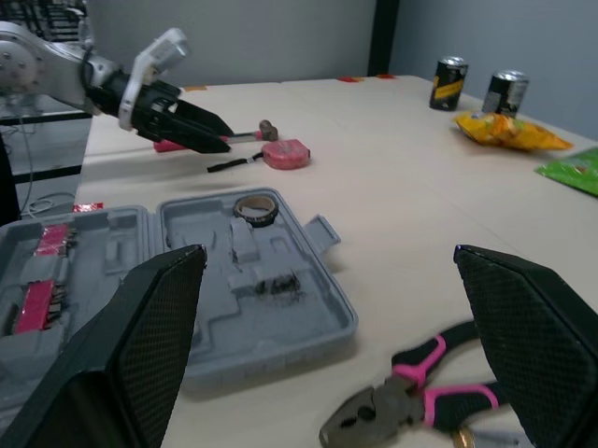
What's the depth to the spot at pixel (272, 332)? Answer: Approx. 0.24 m
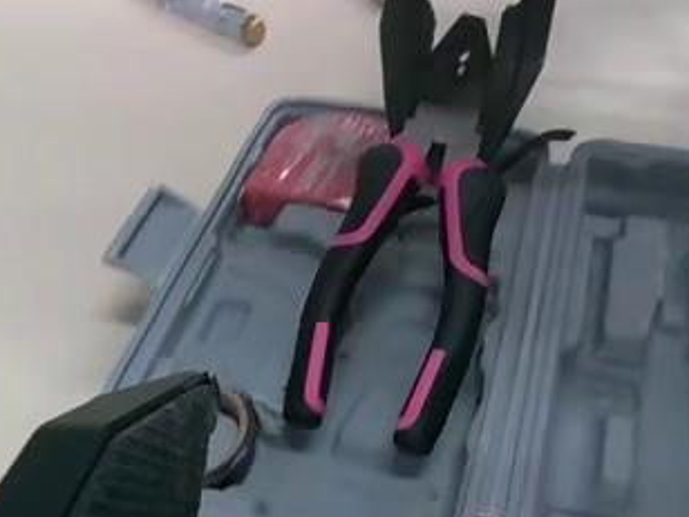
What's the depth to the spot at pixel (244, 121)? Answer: Approx. 0.39 m
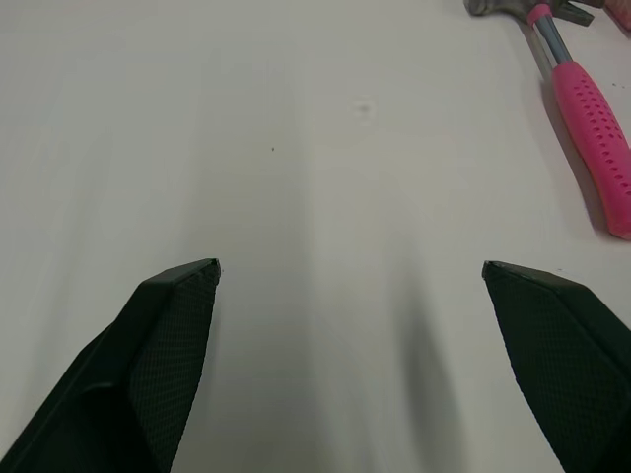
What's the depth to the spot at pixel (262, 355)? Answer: Approx. 0.12 m
